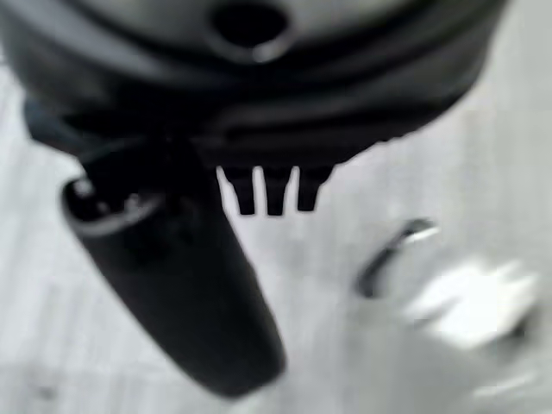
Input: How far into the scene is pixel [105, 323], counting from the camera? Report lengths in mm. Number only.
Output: 607
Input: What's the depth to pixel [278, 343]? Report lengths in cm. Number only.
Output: 9.1
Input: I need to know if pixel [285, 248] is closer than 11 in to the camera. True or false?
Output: false
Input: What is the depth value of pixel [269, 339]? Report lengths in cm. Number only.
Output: 8.5
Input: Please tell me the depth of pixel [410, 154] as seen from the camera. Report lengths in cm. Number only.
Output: 57.2
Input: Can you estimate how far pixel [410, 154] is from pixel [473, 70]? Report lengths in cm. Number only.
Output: 57.8
